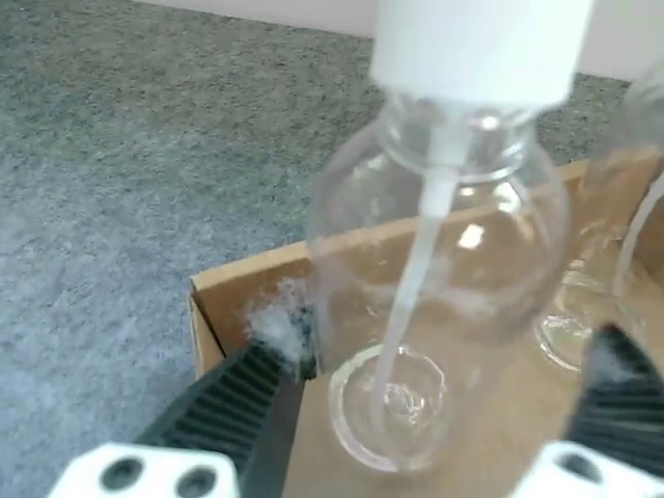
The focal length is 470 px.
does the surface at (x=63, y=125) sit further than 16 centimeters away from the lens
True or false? True
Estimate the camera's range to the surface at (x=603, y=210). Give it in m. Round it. It's about 0.17 meters away.
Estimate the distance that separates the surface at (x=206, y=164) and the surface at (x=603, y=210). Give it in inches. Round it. Approximately 7 inches.
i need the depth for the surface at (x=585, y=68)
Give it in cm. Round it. Estimated at 26 centimeters.
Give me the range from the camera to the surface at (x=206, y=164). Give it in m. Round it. 0.22 meters or so.
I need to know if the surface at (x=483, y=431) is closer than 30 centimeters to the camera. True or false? True
